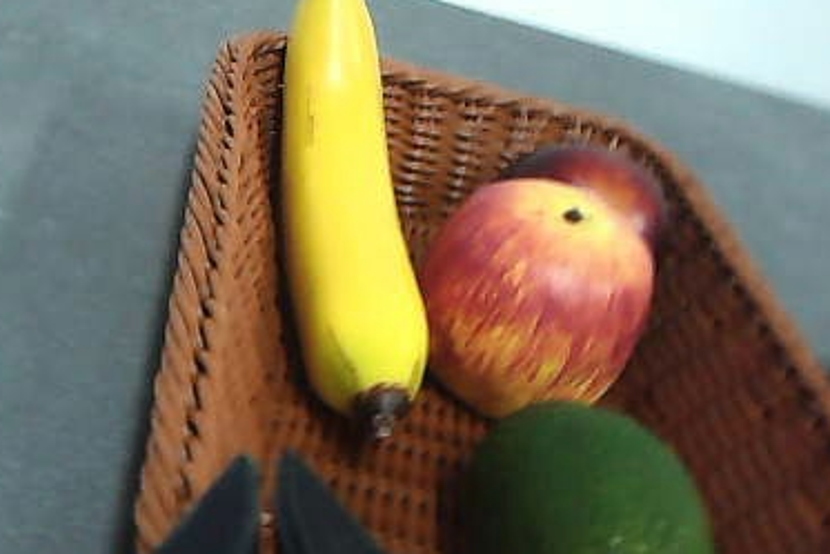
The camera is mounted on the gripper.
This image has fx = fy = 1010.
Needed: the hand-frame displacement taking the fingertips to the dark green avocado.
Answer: Right by 70 mm; down by 70 mm; forward by 81 mm.
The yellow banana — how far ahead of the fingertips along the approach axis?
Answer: 206 mm.
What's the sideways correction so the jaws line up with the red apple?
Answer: Right by 78 mm.
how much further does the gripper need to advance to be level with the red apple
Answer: 165 mm.
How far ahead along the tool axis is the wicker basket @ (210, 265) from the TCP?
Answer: 139 mm.
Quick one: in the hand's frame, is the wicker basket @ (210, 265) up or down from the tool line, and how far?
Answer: Down by 27 mm.
